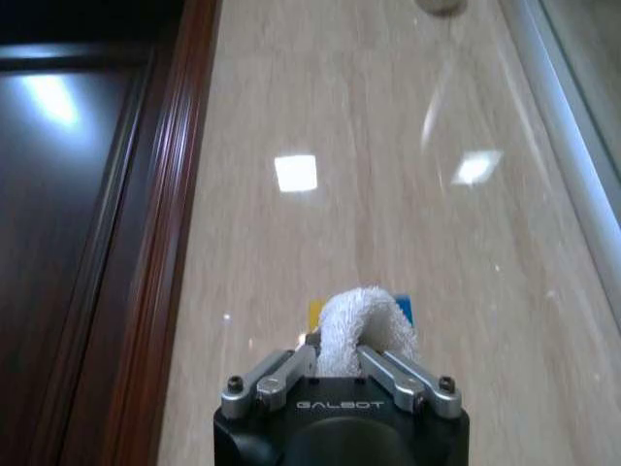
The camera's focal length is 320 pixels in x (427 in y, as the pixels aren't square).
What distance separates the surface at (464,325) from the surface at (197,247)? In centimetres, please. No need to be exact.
33
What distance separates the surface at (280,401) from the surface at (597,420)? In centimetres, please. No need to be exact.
36
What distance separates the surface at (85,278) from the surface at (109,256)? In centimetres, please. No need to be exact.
4
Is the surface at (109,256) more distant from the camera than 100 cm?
Nope.
